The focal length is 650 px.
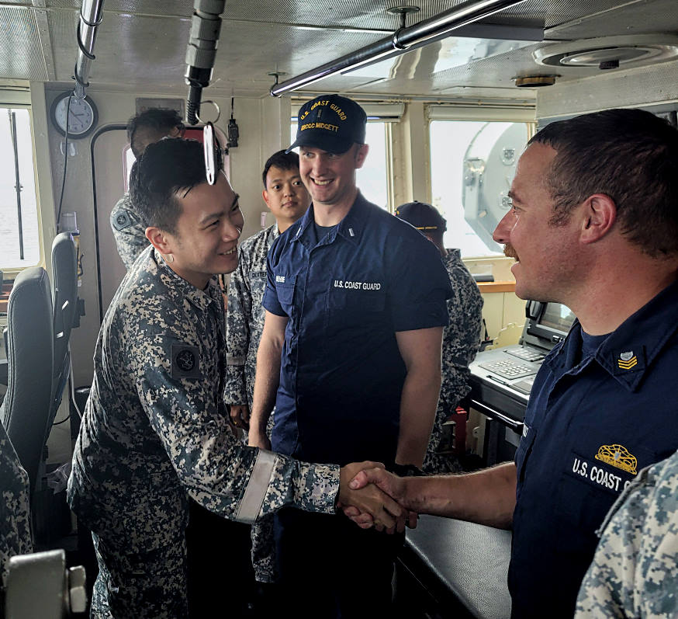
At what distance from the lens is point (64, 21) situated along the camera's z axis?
99.6 inches

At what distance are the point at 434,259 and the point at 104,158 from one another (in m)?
3.16

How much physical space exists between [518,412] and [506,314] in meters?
2.48

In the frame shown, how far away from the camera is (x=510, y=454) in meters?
3.72

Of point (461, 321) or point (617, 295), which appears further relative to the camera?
point (461, 321)

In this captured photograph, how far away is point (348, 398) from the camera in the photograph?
228 cm

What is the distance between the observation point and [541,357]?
12.4 feet

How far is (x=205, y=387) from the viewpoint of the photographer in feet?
5.68

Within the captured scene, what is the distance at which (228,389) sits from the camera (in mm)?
3211

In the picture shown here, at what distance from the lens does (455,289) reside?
340 centimetres

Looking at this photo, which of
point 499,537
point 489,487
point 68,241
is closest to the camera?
point 489,487

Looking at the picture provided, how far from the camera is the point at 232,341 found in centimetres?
331

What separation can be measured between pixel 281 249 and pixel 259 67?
149cm

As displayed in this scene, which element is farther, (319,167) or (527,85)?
(527,85)

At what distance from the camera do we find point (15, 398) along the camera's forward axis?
2229 mm

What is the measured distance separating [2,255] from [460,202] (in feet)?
12.6

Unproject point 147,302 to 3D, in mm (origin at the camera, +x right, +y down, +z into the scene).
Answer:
(-508, -18, 1731)

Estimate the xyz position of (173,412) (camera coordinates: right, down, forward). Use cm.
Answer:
(-42, 26, 168)

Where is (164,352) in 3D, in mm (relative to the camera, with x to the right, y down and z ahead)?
(-448, 109, 1678)

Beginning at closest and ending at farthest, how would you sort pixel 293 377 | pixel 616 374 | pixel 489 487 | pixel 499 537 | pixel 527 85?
1. pixel 616 374
2. pixel 489 487
3. pixel 499 537
4. pixel 293 377
5. pixel 527 85

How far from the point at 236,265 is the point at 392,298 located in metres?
0.55

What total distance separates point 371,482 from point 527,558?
1.99 feet
